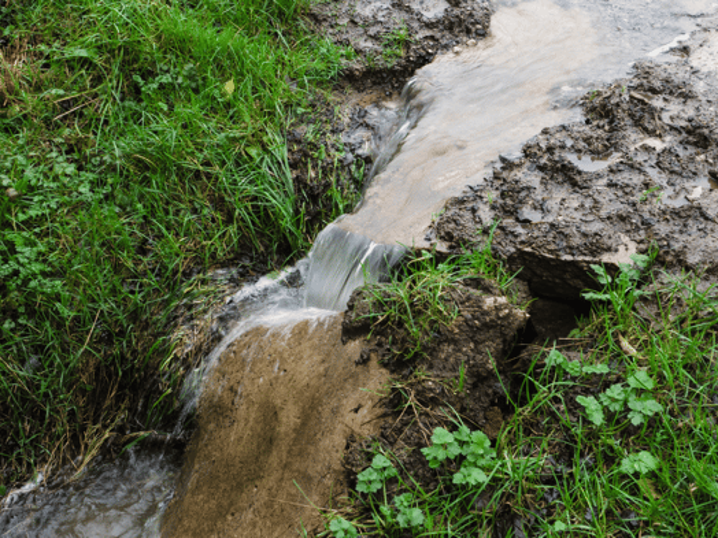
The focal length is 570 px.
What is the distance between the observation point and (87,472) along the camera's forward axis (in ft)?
10.2

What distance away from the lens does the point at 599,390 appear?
2163 mm

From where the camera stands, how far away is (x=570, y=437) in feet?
6.92

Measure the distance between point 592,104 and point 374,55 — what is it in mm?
1616

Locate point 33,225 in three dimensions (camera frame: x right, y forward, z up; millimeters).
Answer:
(-1816, 3293, 245)

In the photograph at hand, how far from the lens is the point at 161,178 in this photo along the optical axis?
3.43 m

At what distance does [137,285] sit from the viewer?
3.23 meters

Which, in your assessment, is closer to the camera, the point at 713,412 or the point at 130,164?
the point at 713,412

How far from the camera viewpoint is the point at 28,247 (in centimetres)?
319

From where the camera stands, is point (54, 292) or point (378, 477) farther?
point (54, 292)

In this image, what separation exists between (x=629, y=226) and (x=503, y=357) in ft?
2.87

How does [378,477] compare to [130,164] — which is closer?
[378,477]

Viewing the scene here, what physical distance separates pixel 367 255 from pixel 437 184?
23.0 inches

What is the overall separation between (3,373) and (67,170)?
1.18 m

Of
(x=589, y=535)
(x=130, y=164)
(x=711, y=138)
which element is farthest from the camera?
(x=130, y=164)

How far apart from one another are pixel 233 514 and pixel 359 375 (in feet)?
2.59

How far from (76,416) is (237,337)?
3.20 ft

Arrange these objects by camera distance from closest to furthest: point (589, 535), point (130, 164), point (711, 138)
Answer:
point (589, 535)
point (711, 138)
point (130, 164)

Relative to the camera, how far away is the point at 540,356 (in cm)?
233

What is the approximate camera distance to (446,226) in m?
2.82

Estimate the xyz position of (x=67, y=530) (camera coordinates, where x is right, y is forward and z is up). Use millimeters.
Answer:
(-1441, 2913, -1299)

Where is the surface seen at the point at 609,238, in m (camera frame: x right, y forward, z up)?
(1.12, 2.51, 0.13)

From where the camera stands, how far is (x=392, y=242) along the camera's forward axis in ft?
9.45
